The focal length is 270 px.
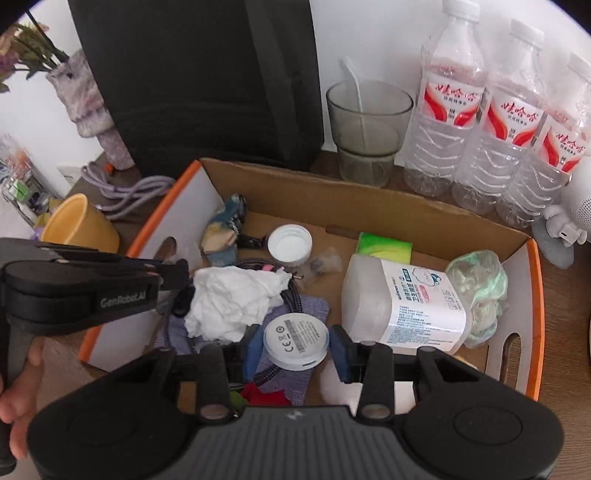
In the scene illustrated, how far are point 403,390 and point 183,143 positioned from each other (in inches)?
12.82

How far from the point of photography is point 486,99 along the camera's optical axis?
16.2cm

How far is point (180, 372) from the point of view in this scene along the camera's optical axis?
82 millimetres

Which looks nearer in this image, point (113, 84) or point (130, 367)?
point (130, 367)

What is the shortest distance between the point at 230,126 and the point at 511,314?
305 millimetres

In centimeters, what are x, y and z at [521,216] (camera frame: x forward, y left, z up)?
(23.9, -26.4, 5.7)

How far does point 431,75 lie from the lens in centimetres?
16.9

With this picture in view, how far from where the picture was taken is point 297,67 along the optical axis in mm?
210

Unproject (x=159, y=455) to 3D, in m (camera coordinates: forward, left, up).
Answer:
(0.038, 0.026, -0.036)

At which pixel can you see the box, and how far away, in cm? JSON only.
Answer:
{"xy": [369, 214], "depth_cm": 23.5}

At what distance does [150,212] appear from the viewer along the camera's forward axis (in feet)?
1.078

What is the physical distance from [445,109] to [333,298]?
20.0 centimetres

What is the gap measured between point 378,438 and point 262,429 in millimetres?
24

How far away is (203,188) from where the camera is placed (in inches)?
10.67

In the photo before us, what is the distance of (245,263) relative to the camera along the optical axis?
249 mm

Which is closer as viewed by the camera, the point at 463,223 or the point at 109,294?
the point at 109,294

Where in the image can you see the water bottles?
(447, 103)

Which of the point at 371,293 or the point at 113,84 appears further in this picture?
the point at 113,84

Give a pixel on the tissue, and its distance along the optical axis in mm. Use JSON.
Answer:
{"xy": [229, 303], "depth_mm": 204}

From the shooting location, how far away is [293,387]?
20.2 cm
